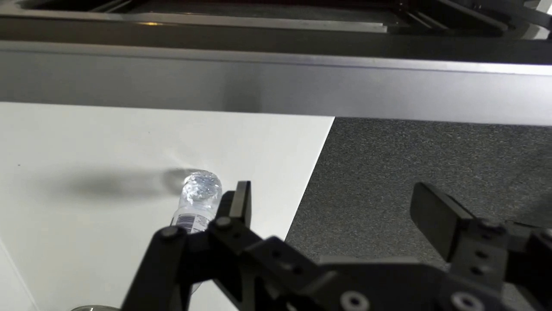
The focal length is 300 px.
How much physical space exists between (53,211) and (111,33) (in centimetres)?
58.5

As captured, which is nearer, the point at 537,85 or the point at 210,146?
the point at 537,85

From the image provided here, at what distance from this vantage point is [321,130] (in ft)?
1.44

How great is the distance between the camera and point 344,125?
1.55m

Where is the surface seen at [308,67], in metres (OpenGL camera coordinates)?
(0.013, 0.031, -0.105)

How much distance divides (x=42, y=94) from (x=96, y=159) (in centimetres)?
41.0

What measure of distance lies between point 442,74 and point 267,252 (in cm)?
8.7

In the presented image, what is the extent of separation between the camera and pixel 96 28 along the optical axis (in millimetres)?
113

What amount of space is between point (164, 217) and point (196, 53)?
20.27 inches

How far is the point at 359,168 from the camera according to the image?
1738 millimetres

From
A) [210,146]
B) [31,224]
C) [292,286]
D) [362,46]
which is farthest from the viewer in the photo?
[31,224]

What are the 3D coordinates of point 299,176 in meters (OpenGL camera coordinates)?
(0.046, -0.036, -0.495)

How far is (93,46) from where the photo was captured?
10.4cm

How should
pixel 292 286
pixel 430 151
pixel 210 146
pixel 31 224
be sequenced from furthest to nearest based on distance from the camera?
1. pixel 430 151
2. pixel 31 224
3. pixel 210 146
4. pixel 292 286

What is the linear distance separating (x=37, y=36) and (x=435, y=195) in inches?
6.93

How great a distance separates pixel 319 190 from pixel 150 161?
4.870 ft

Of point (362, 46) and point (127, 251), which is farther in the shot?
point (127, 251)

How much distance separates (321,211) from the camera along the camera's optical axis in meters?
1.98

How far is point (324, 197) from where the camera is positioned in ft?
6.23

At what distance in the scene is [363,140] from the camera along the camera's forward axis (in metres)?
1.61

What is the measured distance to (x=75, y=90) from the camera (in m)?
0.11

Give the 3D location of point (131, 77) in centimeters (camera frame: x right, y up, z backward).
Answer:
(-5.2, 2.9, -11.0)

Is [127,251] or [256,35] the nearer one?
[256,35]
